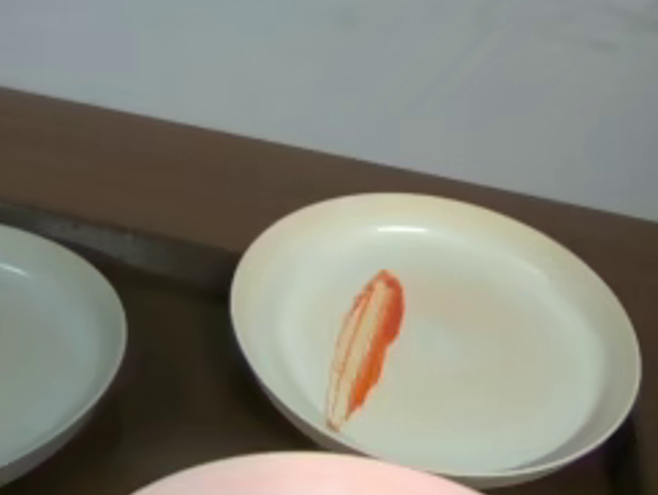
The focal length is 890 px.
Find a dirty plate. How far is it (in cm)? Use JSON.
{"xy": [430, 330], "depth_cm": 42.1}
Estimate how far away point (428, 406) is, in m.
0.379
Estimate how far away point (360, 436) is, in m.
0.354
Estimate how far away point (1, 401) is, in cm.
34.9
